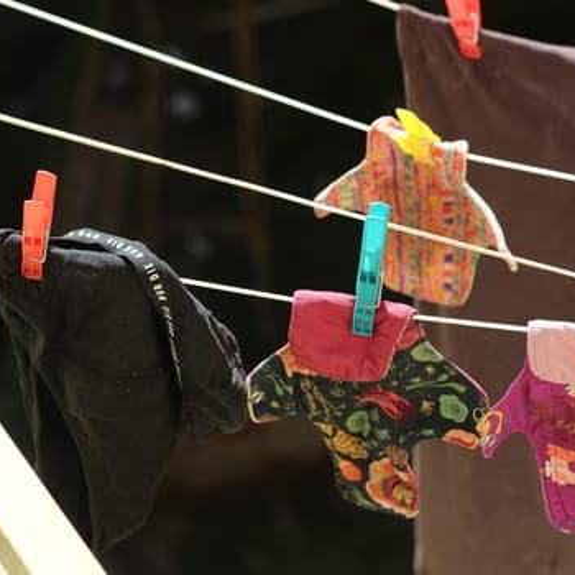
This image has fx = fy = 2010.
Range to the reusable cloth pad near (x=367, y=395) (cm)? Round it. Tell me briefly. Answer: Somewhere near 128 cm.
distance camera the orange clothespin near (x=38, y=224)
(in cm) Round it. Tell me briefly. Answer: Somewhere near 121 cm.
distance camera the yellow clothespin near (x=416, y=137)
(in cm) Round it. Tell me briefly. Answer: It's about 131 cm away.
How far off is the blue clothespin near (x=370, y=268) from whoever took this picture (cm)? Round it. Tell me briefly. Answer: 120 cm.
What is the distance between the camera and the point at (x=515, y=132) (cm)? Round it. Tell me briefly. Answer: The point at (x=515, y=132) sits about 142 cm away.
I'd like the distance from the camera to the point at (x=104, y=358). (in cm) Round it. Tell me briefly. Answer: Somewhere near 127 cm.
